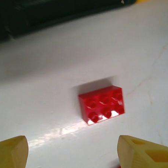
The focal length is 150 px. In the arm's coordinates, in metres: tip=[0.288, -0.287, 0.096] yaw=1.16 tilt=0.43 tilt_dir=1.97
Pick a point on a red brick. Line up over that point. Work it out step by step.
Red brick: at (102, 105)
Spot straight below the gripper: (51, 110)
Error right in the picture ≈ 0.053 m
Error up in the picture ≈ 0.007 m
Picture right, in the arm's axes = (cos(yaw), sin(yaw)) = (cos(1.16), sin(1.16)) = (0.399, 0.917)
Picture up, in the arm's axes = (-sin(yaw), cos(yaw)) = (-0.917, 0.399)
Move = error right × picture right + error up × picture up = 0.053 × (0.399, 0.917) + 0.007 × (-0.917, 0.399) = (0.015, 0.051) m
Goal = tip + move = (0.288, -0.287) + (0.015, 0.051) = (0.303, -0.236) m
Length of the move = √(0.015² + 0.051²) = 0.053 m
Lined up already (within 0.02 m)? 0.053 ≥ 0.02, so no
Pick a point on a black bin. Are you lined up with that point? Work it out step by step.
Black bin: at (25, 18)
Spot straight below the gripper: (51, 110)
Error right in the picture ≈ -0.025 m
Error up in the picture ≈ 0.084 m
Picture right, in the arm's axes = (cos(yaw), sin(yaw)) = (cos(1.16), sin(1.16)) = (0.399, 0.917)
Picture up, in the arm's axes = (-sin(yaw), cos(yaw)) = (-0.917, 0.399)
Move = error right × picture right + error up × picture up = -0.025 × (0.399, 0.917) + 0.084 × (-0.917, 0.399) = (-0.087, 0.011) m
Goal = tip + move = (0.288, -0.287) + (-0.087, 0.011) = (0.201, -0.276) m
Length of the move = √((-0.087)² + 0.011²) = 0.088 m
Lined up (within 0.02 m)? 0.088 ≥ 0.02, so no
